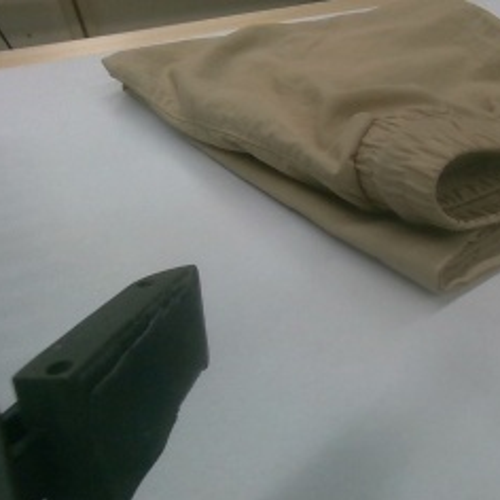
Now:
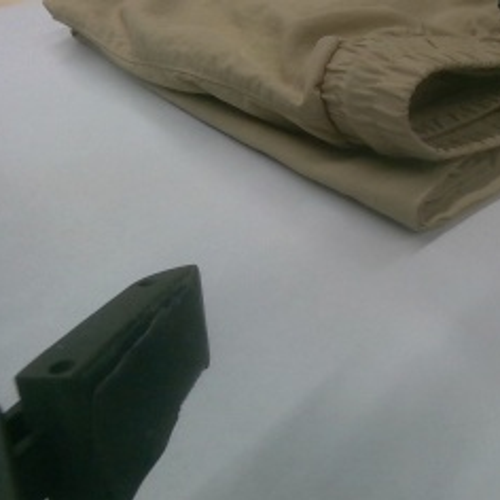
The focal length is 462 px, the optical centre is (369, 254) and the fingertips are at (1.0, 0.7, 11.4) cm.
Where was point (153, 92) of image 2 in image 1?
[195, 146]
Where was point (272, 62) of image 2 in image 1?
[308, 129]
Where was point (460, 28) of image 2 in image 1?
[479, 105]
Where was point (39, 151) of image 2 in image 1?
[87, 196]
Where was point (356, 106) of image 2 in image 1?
[388, 179]
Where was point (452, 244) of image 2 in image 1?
[469, 305]
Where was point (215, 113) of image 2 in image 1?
[251, 170]
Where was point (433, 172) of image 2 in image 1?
[453, 240]
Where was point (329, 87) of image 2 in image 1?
[363, 159]
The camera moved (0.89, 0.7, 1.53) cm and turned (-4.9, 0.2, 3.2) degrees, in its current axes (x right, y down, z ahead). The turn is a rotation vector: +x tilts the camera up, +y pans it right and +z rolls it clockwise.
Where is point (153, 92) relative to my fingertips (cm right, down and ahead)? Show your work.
Match in image 1: (195, 146)
Lens distortion: small
With the camera's turn undone = (195, 146) rotated by (4.9, -0.2, -3.2) degrees = (182, 114)
Parallax in x = 182 - 153 = 29 px
Pixels from centre = 182 - 369 = -187 px
Depth = (focal length · move right - pixels from centre · move ahead) / parallax = (462 · 0.89 - (-187) · 1.53) / 29 = (411.18 - (-286.11)) / 29 = 697.29 / 29 = 24.0 cm
Right of the camera = (x - centre x) · depth / focal length = (153 - 369) · 24.0 / 462 = -11.2 cm
Down from the camera = (y - centre y) · depth / focal length = (92 - 254) · 24.0 / 462 = -8.4 cm
Offset = (right, down, depth) - fingertips = (-11.2, -8.4, 24.0) - (1.0, 0.7, 11.4) = (-12.2, -9.1, 12.6) cm
If I closed now, would that point be between the fingertips? no
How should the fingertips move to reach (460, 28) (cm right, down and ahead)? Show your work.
Match in image 1: (479, 105)
Lens distortion: small
With the camera's turn undone = (479, 105) rotated by (4.9, -0.2, -3.2) degrees = (471, 54)
Parallax in y = 54 - 28 = 26 px
Pixels from centre = 54 - 254 = -200 px
Depth = (focal length · move down - pixels from centre · move ahead) / parallax = (462 · 0.7 - (-200) · 1.53) / 26 = (323.4 - (-306)) / 26 = 629.4 / 26 = 24.2 cm
Right of the camera = (x - centre x) · depth / focal length = (460 - 369) · 24.2 / 462 = 4.8 cm
Down from the camera = (y - centre y) · depth / focal length = (28 - 254) · 24.2 / 462 = -11.8 cm
Offset = (right, down, depth) - fingertips = (4.8, -11.8, 24.2) - (1.0, 0.7, 11.4) = (3.8, -12.5, 12.8) cm
If I closed now, would that point be between the fingertips? no
